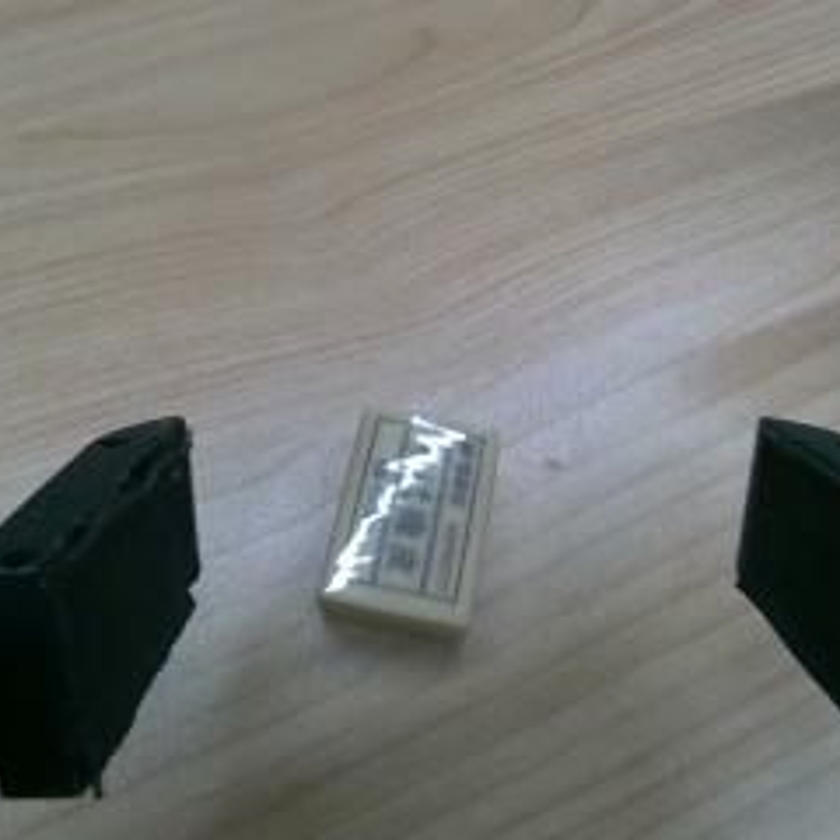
- Determine whether the small eraser is wider than 5 centimetres. Yes or no?
- No.
- How much length does the small eraser have in cm?
- 3 centimetres.
- How far does the camera sit from the small eraser in cm?
- 12 centimetres.
